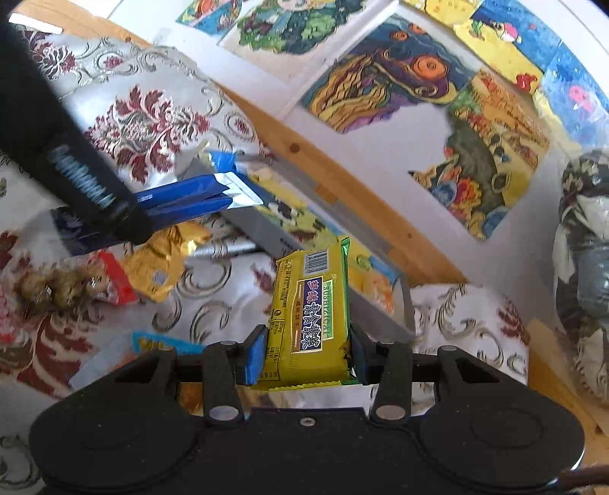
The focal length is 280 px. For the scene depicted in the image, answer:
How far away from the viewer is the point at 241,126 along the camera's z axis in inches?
17.88

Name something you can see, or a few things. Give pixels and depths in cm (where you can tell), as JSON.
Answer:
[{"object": "red-topped cookie bag", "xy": [65, 286], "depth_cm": 15.2}, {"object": "grey tray", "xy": [375, 308], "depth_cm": 31.2}, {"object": "yellow biscuit pack", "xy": [310, 305], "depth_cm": 14.7}, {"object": "blue packet", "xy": [190, 198], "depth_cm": 18.0}, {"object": "blue-edged clear snack bag", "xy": [164, 345]}]

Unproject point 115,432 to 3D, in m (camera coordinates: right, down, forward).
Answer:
(-0.040, 0.035, 0.041)

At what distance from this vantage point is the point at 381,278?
41.8 centimetres

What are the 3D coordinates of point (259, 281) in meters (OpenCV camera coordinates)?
(-0.050, 0.020, 0.295)

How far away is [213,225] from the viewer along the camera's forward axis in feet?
1.109

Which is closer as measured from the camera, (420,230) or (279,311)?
(279,311)

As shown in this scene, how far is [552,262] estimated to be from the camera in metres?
0.524

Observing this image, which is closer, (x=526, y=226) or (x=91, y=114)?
(x=91, y=114)

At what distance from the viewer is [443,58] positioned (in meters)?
0.490

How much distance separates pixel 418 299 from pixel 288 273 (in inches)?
12.28

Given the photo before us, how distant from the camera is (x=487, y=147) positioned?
1.684ft

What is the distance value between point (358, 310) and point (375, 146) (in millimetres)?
408

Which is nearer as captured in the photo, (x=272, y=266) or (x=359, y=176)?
(x=272, y=266)

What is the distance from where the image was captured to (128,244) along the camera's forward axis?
9.20 inches

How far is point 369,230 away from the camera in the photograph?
542 mm

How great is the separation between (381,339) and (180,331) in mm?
221

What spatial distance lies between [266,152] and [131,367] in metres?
0.524
